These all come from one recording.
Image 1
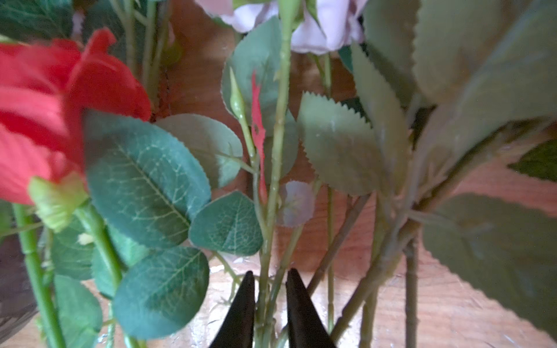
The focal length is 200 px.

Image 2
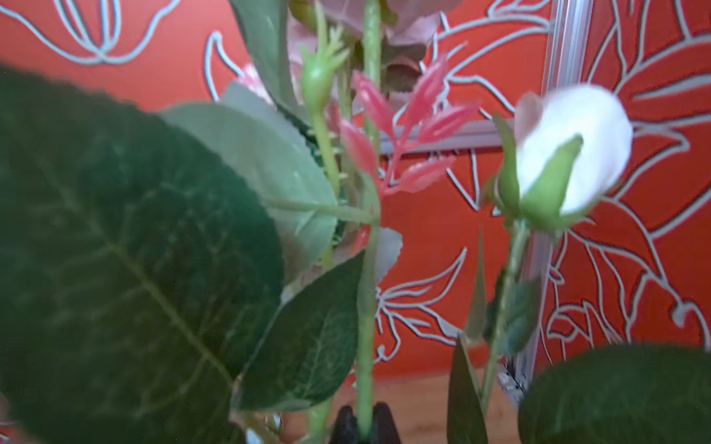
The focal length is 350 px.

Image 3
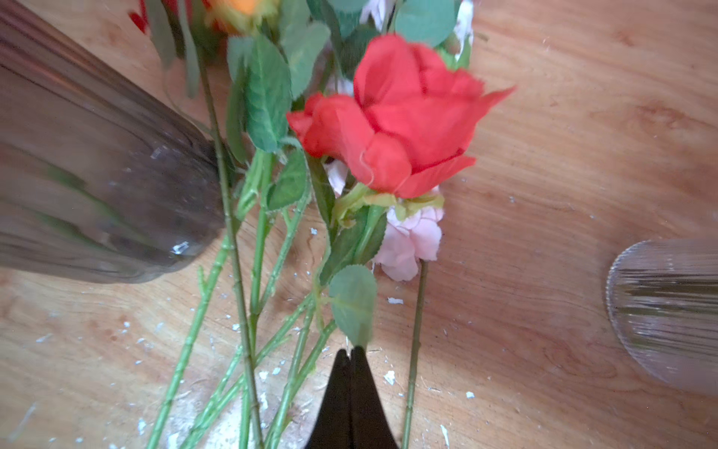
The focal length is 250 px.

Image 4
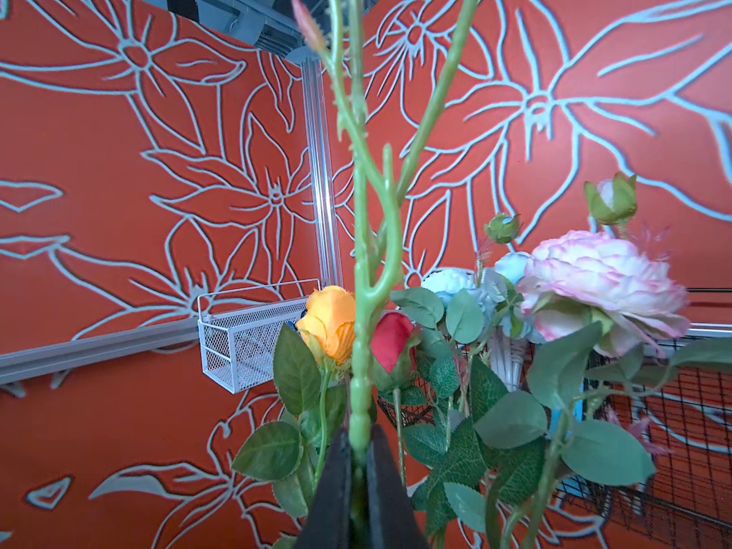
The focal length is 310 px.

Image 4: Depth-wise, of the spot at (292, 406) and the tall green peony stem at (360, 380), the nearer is the tall green peony stem at (360, 380).
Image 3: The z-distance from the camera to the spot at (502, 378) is 15.9 cm.
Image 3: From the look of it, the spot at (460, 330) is 16.5 cm from the camera.
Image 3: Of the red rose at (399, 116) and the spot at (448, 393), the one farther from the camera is the spot at (448, 393).
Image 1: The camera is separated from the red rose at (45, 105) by 5.3 cm.
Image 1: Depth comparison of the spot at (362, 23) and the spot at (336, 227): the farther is the spot at (336, 227).
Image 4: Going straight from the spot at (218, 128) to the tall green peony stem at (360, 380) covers 62.2 cm.
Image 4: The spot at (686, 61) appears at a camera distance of 29.7 cm.
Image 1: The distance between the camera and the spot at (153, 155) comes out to 6.9 cm.
